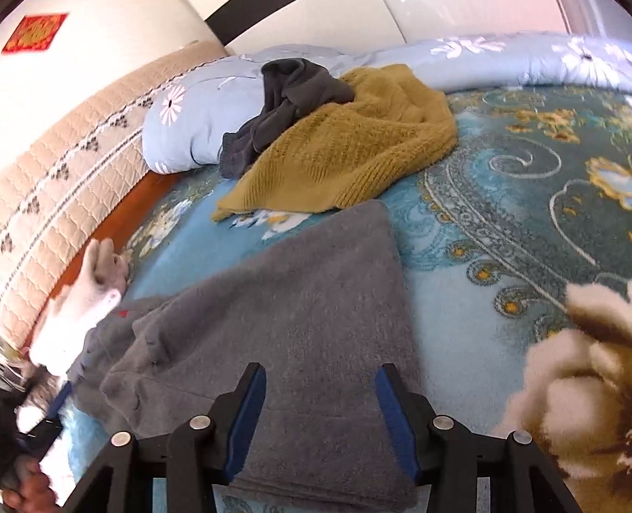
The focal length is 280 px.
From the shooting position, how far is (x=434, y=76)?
0.400m

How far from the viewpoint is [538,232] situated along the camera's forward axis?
14.6cm

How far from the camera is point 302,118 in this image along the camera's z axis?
1.207 ft

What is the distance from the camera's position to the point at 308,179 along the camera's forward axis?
1.094 ft

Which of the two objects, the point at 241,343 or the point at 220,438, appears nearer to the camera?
the point at 220,438

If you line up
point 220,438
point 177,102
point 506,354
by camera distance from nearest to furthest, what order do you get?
point 220,438 < point 506,354 < point 177,102

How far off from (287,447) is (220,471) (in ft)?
0.264

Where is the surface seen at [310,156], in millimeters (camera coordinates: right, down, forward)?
(-6, -124, 330)

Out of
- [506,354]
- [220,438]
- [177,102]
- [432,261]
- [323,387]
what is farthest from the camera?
[177,102]

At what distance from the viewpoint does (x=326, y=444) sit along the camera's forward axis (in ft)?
0.378

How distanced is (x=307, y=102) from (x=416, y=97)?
17.1cm

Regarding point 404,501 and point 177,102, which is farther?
point 177,102

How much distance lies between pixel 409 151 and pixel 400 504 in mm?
278

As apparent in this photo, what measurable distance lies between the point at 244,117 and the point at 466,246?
2.358 feet

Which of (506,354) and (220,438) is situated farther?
(506,354)

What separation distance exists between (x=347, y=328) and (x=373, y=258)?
0.053 meters

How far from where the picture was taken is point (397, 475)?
91 mm

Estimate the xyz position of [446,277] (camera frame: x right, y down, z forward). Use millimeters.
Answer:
(82, 12, 162)

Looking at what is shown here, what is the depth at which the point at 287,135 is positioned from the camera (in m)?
0.348

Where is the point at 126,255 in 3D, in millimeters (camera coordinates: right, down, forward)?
(-595, -24, 736)

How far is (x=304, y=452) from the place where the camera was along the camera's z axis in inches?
4.52

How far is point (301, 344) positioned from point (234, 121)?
734 millimetres

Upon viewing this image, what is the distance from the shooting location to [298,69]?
0.348 m
